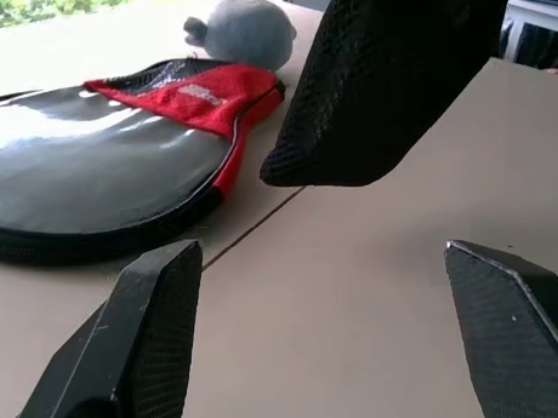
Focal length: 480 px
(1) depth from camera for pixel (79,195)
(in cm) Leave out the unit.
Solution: 23.3
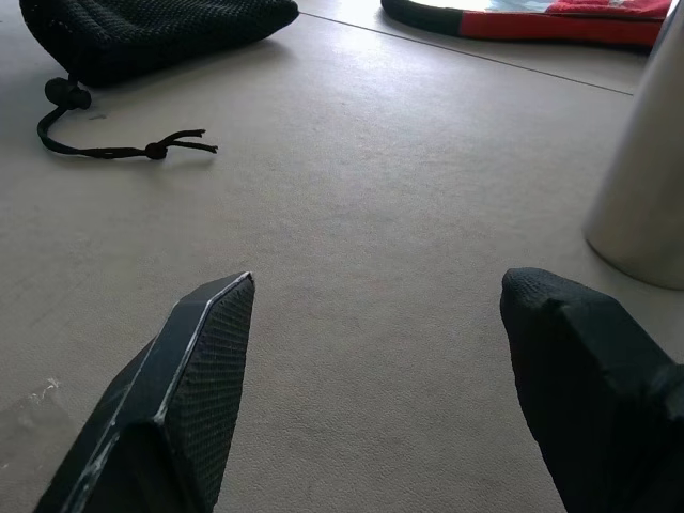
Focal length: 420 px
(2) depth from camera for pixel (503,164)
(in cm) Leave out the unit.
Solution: 21.7
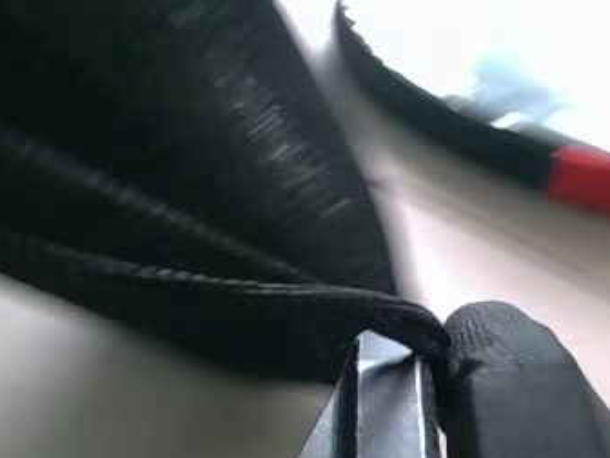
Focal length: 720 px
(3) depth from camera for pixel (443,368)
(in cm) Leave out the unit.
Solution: 7.5
